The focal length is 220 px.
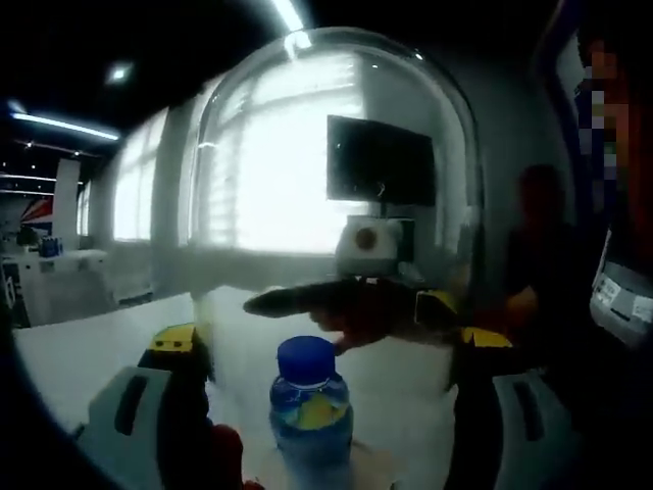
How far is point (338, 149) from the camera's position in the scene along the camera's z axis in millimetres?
923

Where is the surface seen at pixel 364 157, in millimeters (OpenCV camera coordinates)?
(146, -366, 925)

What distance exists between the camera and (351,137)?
0.915 meters

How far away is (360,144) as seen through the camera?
0.919 meters

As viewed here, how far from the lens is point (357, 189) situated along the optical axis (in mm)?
933

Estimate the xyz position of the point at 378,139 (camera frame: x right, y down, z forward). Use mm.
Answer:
(214, -468, 930)

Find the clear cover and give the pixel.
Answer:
[337, 184]

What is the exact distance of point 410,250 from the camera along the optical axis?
41.58 inches

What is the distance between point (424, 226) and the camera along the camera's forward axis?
111.5 centimetres

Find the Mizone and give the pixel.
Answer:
[309, 403]

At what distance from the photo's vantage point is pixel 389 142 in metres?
0.940

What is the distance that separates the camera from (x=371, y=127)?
3.026 ft
